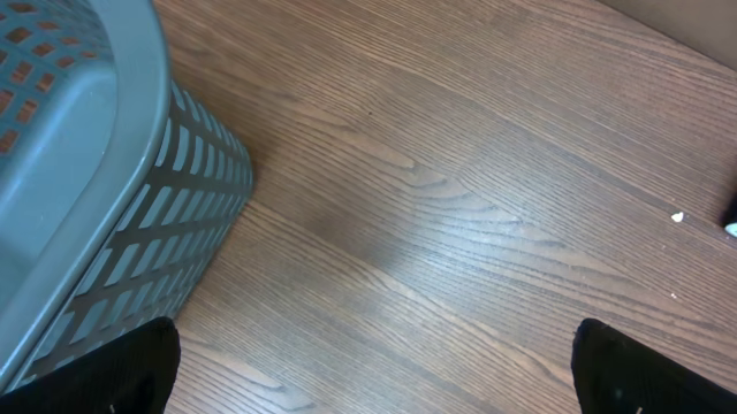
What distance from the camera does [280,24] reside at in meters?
0.42

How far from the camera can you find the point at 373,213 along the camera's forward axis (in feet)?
1.34

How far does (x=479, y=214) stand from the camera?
1.334 ft

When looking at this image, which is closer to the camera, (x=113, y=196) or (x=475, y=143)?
(x=113, y=196)

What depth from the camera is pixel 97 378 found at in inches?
2.66

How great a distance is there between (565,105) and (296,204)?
0.32m

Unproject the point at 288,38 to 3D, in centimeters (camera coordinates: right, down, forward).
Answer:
(-9.2, -19.0, 41.7)

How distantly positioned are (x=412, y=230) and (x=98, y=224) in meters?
0.30

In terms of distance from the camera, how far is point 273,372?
409mm

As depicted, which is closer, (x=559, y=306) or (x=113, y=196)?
(x=113, y=196)

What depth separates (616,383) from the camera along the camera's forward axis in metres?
0.08

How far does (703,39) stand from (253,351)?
591 millimetres

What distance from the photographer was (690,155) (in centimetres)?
40.2

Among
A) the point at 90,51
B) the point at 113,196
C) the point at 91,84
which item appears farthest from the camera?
the point at 91,84

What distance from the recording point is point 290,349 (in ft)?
1.34

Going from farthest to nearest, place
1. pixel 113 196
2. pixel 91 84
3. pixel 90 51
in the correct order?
pixel 91 84 → pixel 90 51 → pixel 113 196

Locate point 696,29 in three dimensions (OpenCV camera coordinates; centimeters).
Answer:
(34.6, -19.0, 39.3)

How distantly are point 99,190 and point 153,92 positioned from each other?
0.150 ft

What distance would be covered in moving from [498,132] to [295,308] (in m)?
0.29

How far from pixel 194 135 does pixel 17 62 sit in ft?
0.86

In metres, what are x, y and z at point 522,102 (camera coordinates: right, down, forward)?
(0.166, -0.116, 0.409)

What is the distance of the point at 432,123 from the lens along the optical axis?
0.41 metres

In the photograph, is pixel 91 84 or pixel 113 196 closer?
pixel 113 196
